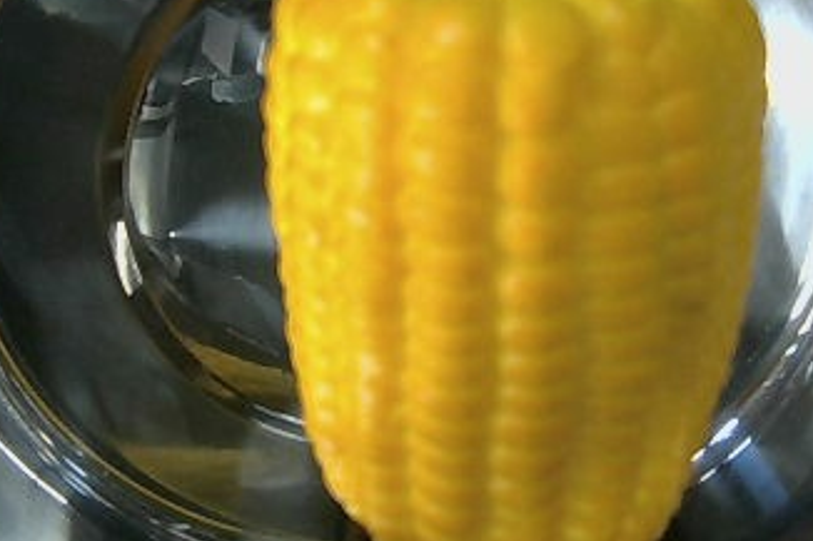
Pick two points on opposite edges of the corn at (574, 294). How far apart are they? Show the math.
Actual span ≈ 4.9 cm
Edges: (285, 294), (744, 294)
Span in the image = 744 − 285 = 459 px
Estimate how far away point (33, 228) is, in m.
0.228
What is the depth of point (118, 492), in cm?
23.1
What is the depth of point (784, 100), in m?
0.240
